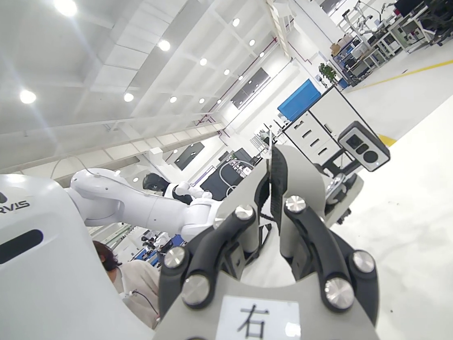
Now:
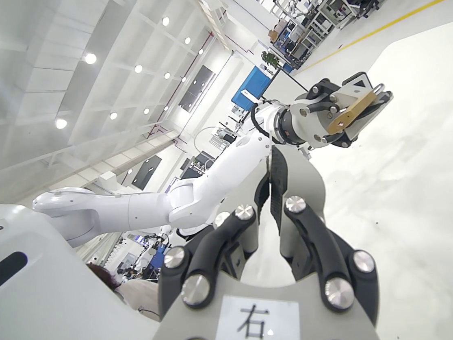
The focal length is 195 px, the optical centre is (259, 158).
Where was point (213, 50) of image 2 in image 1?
[274, 54]
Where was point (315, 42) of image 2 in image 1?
[378, 62]
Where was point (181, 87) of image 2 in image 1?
[237, 85]
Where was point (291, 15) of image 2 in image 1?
[358, 31]
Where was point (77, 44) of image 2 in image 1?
[156, 30]
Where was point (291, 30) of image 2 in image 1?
[355, 46]
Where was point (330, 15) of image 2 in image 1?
[401, 37]
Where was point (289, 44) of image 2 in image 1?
[350, 60]
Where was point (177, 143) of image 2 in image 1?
[221, 135]
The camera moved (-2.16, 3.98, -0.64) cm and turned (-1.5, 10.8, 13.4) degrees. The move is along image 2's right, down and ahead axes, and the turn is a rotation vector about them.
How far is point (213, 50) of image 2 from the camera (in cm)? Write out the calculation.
Match in image 1: (274, 54)
Lens distortion: small
With the camera's turn undone = (274, 54) rotated by (1.5, -10.8, -13.4) degrees = (211, 49)
Parallax in x = 211 - 213 = -2 px, too small to triangulate
Depth by eye ~ 600.2 cm
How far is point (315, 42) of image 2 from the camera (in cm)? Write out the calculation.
Match in image 1: (378, 62)
Lens distortion: small
With the camera's turn undone = (378, 62) rotated by (1.5, -10.8, -13.4) degrees = (310, 44)
Parallax in x = 310 - 315 = -5 px, too small to triangulate
Depth by eye ~ 557.8 cm
